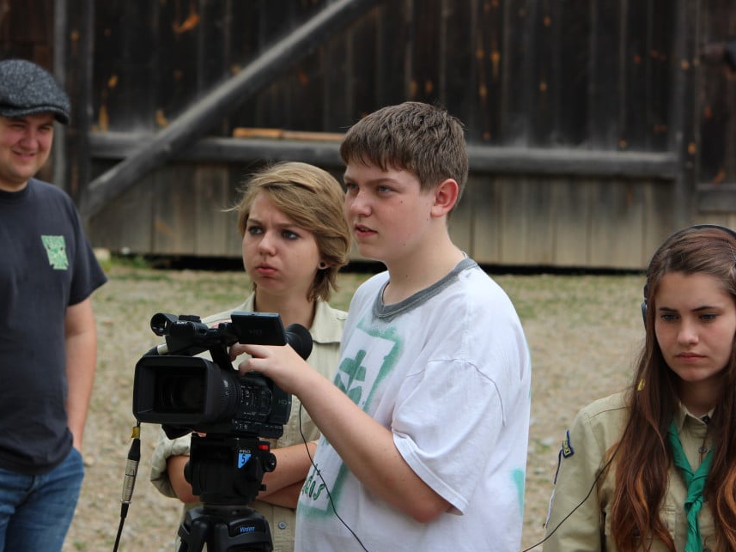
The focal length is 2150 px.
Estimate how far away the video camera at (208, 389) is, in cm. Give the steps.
Endpoints: (139, 359), (305, 359)
True size ≈ 31.1 cm
Size in the image = 305 - 139 = 166 px
Distance = focal length · true size / size in the image = 2150 · 31.1 / 166 = 402.8 cm
